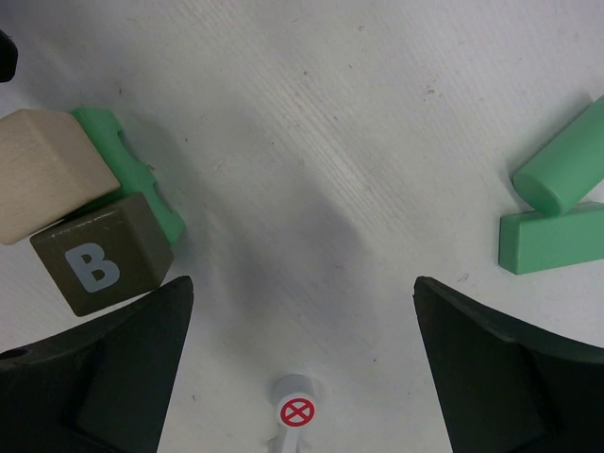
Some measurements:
**Working left-to-right across the frame, which of the wooden cube located at (53, 170) and the red crossed circle gets handled last, the wooden cube located at (53, 170) or the red crossed circle?**
The red crossed circle.

**Dragging a cursor across the photo from the left edge to the right edge, which would it pass first, the wooden cube located at (53, 170) or the red crossed circle?**
The wooden cube.

**Is the sign of range_to(the green block located at (538, 241)) minus range_to(the wooden cube located at (53, 170)) positive or negative?**
Positive.

**To reach the green block located at (538, 241) from the image centre, should the gripper move away from or towards the image's right edge?**
Towards.

**Does the green block located at (538, 241) fall inside the right half of the frame?**
Yes.

